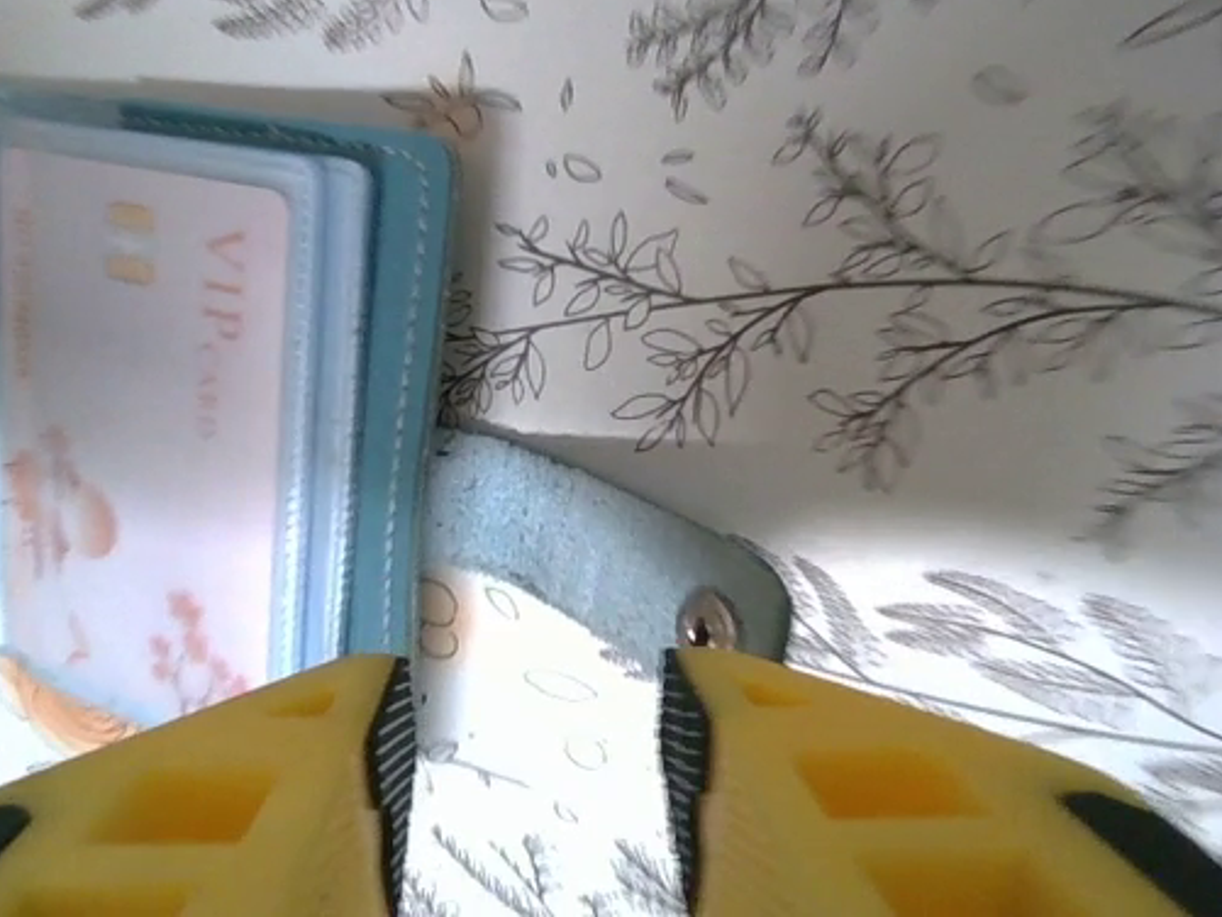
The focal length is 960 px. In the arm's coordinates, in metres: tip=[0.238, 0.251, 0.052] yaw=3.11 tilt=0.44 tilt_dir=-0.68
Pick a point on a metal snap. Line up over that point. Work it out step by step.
Metal snap: pixel (706, 618)
Where the gripper would land: (632, 552)
Offset right in the image ≈ 0.010 m
Offset up in the image ≈ -0.007 m
Image right, in the arm's axes = (cos(yaw), sin(yaw)) = (cos(3.11), sin(3.11)) = (-1.000, 0.032)
Image up, in the arm's axes = (-sin(yaw), cos(yaw)) = (-0.032, -1.000)
Move = offset right × image right + offset up × image up = 0.010 × (-1.000, 0.032) + (-0.007) × (-0.032, -1.000) = (-0.010, 0.007) m
New position = tip + move = (0.238, 0.251) + (-0.010, 0.007) = (0.228, 0.258) m
Distance to move = √((-0.010)² + 0.007²) = 0.012 m
Already lined up (within 0.02 m)? 0.012 < 0.02, so yes
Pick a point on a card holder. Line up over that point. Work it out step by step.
Card holder: pixel (196, 306)
Where the gripper would land: (632, 552)
Offset right in the image ≈ -0.062 m
Offset up in the image ≈ 0.032 m
Image right, in the arm's axes = (cos(yaw), sin(yaw)) = (cos(3.11), sin(3.11)) = (-1.000, 0.032)
Image up, in the arm's axes = (-sin(yaw), cos(yaw)) = (-0.032, -1.000)
Move = offset right × image right + offset up × image up = -0.062 × (-1.000, 0.032) + 0.032 × (-0.032, -1.000) = (0.061, -0.034) m
New position = tip + move = (0.238, 0.251) + (0.061, -0.034) = (0.299, 0.217) m
Distance to move = √(0.061² + (-0.034)²) = 0.070 m
Already lined up (within 0.02 m)? 0.070 ≥ 0.02, so no
